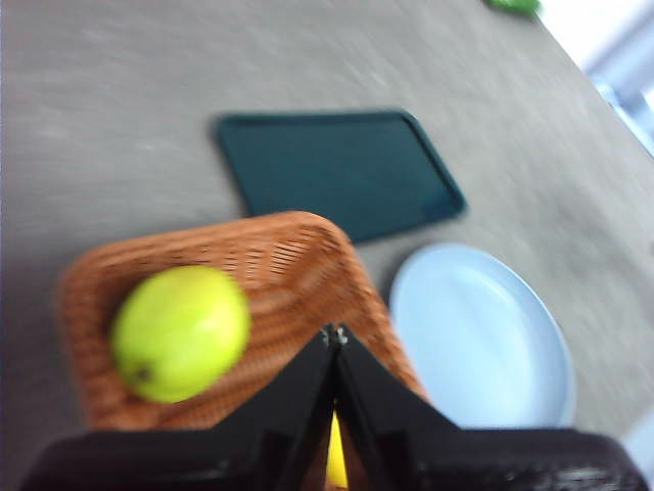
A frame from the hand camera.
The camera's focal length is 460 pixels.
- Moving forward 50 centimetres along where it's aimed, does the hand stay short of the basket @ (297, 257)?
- No
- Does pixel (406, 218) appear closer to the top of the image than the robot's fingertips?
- Yes.
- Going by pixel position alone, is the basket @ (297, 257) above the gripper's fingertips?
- Yes.
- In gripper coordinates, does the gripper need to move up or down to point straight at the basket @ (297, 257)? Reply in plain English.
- In the gripper frame, pointing straight at the basket @ (297, 257) requires the gripper to move down.
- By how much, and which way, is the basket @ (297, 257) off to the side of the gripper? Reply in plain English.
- In the left-right direction, the basket @ (297, 257) is displaced from the claw by 0.030 metres to the left.
